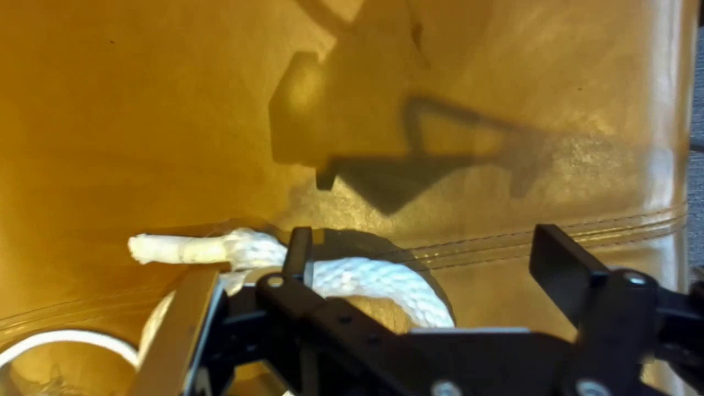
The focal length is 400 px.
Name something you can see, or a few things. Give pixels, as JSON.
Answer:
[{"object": "rope", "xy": [363, 274]}]

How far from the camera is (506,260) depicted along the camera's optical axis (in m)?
0.205

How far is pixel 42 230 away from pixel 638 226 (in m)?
0.307

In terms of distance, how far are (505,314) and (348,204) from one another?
0.333 feet

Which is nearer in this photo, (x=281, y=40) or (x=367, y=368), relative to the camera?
(x=367, y=368)

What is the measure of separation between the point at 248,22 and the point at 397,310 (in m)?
0.156

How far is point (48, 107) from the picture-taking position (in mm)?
197

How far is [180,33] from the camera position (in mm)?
184

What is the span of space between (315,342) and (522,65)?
152 millimetres

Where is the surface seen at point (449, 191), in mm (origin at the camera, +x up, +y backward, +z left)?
(4, -198, -48)

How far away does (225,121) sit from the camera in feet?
0.639

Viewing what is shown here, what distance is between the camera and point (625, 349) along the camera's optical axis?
80mm

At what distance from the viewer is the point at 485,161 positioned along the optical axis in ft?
0.633

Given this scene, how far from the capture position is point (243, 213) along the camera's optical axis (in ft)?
0.678

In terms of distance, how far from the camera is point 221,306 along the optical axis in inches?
4.26

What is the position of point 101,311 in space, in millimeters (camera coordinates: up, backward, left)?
(-64, -228, 141)

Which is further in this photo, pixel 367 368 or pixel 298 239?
pixel 298 239

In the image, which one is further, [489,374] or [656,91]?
[656,91]
